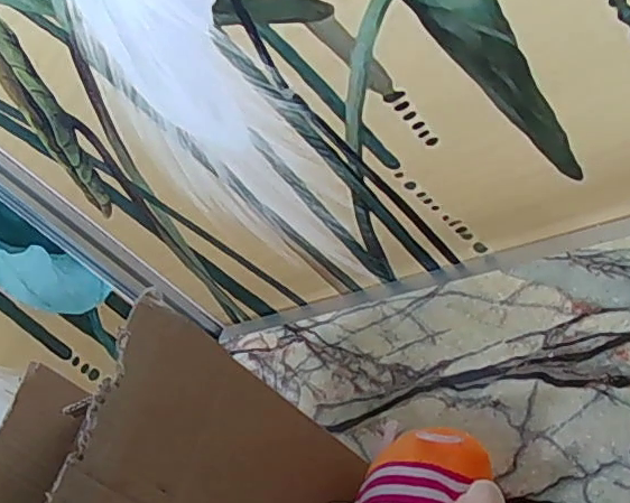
Q1. Give the depth of pixel [429, 419] relative to the camera.
A1. Approx. 534 millimetres.

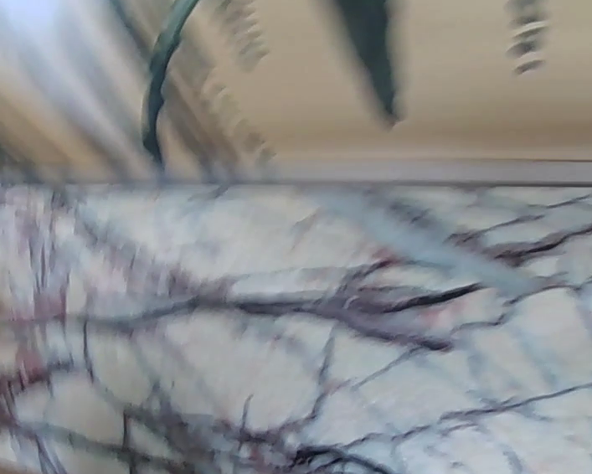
Q2. Give the depth of pixel [485, 452] relative to the camera.
A2. Approx. 311 millimetres.

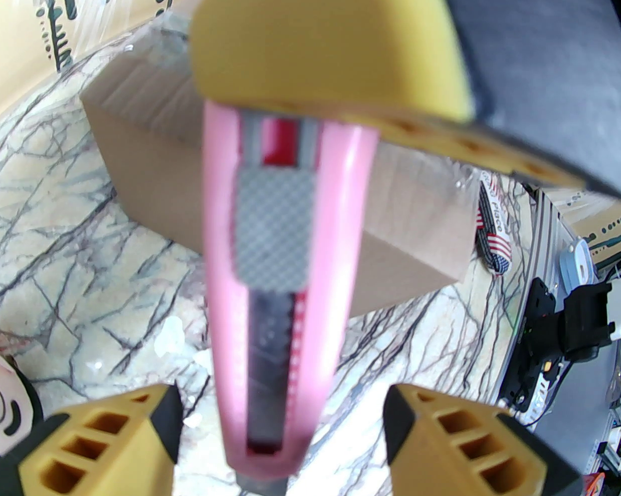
Q3. Give the depth of the knife at [273, 301] relative to the camera.
A3. Approx. 59 millimetres.

